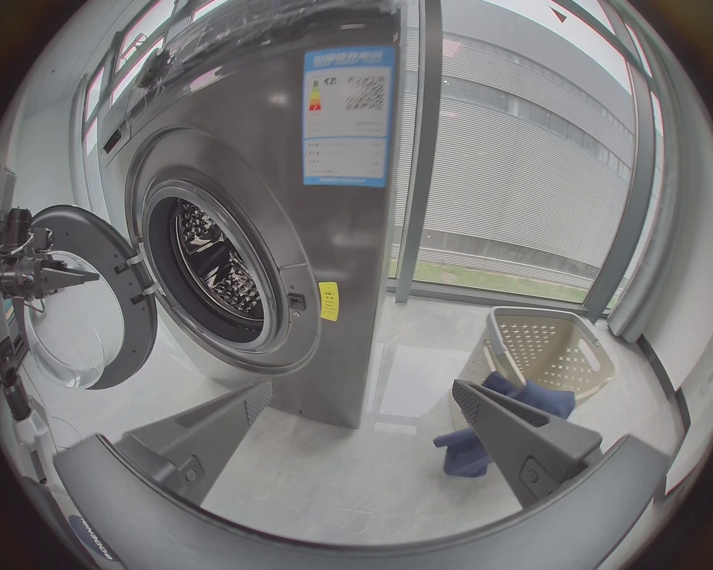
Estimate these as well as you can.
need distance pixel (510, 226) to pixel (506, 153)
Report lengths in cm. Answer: Straight line: 36.7 cm.
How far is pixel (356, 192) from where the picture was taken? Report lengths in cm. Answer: Roughly 14.5 cm from the viewpoint.
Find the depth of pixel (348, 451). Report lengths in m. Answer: Depth: 0.427 m.
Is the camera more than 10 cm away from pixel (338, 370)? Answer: yes
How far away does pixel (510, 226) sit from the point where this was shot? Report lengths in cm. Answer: Somewhere near 81.3 cm.
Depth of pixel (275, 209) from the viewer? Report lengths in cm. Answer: Looks like 16.9 cm.
